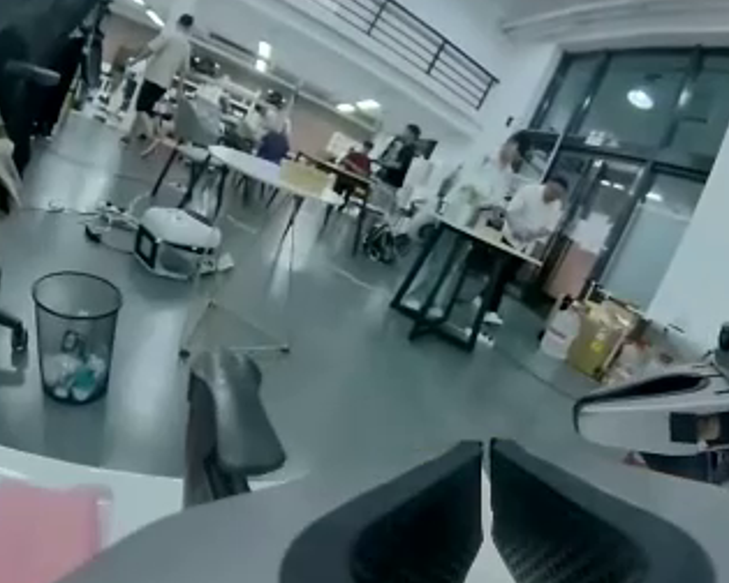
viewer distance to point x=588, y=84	4.08 m
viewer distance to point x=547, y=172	4.57 m
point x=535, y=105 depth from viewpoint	4.88 m
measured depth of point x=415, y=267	2.34 m
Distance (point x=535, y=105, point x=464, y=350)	4.93 m
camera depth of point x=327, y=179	1.24 m
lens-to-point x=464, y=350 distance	2.23 m
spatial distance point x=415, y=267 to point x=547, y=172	3.64 m
